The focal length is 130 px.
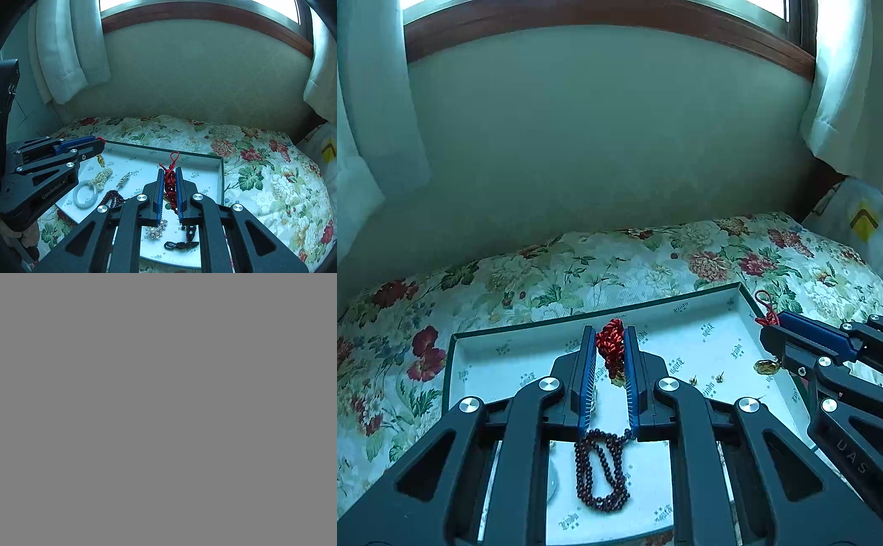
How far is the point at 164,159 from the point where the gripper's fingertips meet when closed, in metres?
0.160

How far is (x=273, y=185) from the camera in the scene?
21.2 centimetres

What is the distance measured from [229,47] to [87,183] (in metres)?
0.547

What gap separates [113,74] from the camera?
1.364 ft

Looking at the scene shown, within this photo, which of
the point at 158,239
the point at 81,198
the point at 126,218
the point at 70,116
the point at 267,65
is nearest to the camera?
the point at 126,218

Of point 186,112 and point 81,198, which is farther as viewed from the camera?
point 186,112

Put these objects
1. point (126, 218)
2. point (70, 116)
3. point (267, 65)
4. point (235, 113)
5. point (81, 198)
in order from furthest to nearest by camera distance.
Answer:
1. point (70, 116)
2. point (235, 113)
3. point (267, 65)
4. point (81, 198)
5. point (126, 218)

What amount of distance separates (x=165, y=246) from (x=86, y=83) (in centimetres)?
47.9

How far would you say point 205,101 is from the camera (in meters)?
0.445

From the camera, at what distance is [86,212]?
194 mm

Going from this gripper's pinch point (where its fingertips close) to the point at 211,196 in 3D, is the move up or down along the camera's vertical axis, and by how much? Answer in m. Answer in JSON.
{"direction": "down", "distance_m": 0.069}

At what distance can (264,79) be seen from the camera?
0.329 metres

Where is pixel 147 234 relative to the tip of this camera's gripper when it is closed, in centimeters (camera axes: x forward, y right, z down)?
(4.4, -3.8, 12.2)

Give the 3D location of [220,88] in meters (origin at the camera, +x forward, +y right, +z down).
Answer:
(0.398, 0.175, -0.183)

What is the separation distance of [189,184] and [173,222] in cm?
14.3

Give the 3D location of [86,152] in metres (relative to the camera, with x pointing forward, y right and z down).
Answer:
(0.114, -0.087, 0.013)

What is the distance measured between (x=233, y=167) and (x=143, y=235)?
0.232m

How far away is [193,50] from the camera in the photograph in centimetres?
33.0

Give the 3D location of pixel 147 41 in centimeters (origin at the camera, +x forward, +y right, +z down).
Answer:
(32.6, -7.2, -32.7)

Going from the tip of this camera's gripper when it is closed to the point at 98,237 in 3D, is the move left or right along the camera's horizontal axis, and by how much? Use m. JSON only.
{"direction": "left", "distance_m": 0.034}

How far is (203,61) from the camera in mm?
349

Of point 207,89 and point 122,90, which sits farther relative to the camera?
point 122,90

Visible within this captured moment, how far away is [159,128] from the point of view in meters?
0.388

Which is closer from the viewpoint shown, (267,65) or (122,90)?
(267,65)

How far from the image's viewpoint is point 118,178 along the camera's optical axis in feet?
0.858

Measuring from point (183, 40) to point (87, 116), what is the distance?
0.552 metres

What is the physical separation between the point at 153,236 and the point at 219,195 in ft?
0.437
